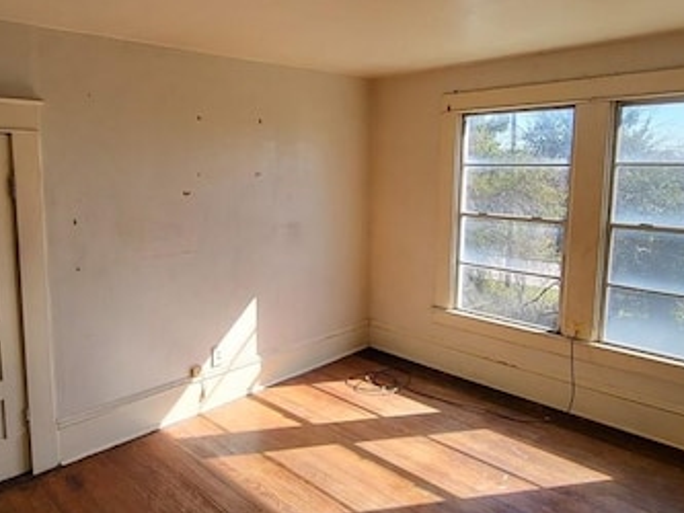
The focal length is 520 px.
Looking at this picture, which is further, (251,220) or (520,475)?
(251,220)

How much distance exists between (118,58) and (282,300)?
214 centimetres

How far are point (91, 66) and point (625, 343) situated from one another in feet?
12.1

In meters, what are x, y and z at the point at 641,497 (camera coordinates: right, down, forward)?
(1.49, 1.21, 2.96)

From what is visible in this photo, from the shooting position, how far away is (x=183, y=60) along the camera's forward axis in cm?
313

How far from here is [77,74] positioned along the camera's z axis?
8.70 feet

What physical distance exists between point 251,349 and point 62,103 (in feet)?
7.12

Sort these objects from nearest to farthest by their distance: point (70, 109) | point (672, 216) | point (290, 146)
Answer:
point (70, 109), point (672, 216), point (290, 146)

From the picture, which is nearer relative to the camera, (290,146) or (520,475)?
(520,475)

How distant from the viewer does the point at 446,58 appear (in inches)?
145

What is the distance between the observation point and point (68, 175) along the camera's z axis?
106 inches

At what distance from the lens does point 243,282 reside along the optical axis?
3774mm

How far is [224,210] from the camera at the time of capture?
11.7 ft

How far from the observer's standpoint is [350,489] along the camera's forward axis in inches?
112

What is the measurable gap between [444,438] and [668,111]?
236 cm

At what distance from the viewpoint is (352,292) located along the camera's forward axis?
476 centimetres

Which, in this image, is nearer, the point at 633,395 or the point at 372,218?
the point at 633,395

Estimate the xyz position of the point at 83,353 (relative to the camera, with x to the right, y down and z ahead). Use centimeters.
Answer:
(-152, 56, 289)

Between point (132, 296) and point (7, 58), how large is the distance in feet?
4.90

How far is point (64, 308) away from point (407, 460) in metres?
2.14

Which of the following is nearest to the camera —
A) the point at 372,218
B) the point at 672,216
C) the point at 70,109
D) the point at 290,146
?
the point at 70,109

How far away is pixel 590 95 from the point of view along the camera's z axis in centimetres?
342

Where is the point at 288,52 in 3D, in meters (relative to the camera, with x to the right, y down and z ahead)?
(-0.38, -1.38, 3.37)
